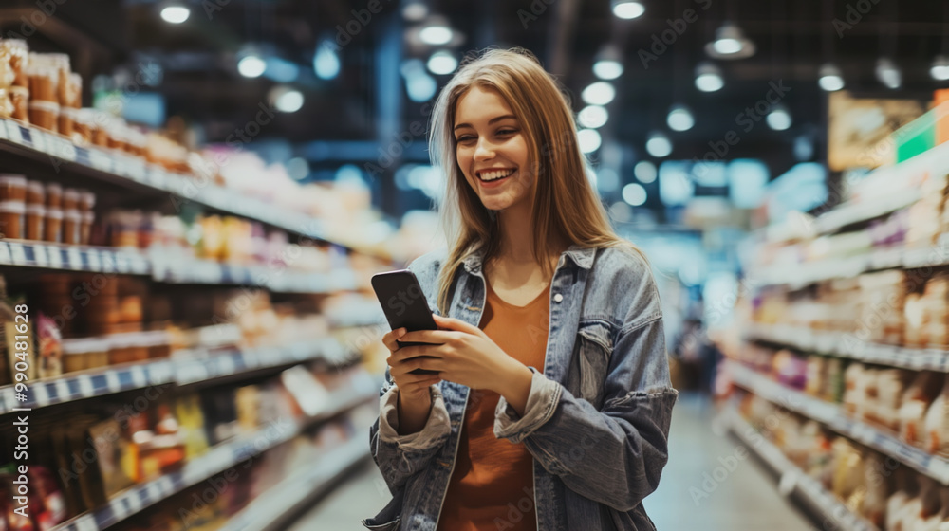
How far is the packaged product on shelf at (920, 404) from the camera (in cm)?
306.6
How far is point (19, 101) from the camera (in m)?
2.105
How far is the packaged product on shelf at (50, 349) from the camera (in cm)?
225.8
